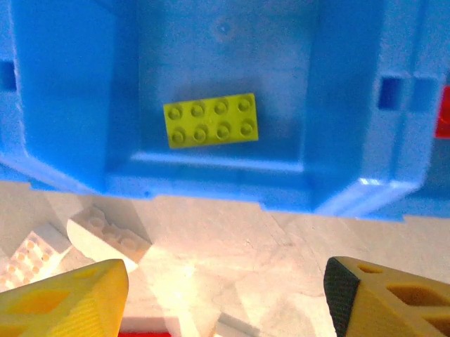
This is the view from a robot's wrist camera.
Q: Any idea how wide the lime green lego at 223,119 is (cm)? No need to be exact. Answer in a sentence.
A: I'd estimate 3 cm.
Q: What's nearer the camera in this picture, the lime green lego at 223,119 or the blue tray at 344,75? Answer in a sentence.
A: That would be the blue tray.
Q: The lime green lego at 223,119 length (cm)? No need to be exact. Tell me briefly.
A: Around 6 cm long.
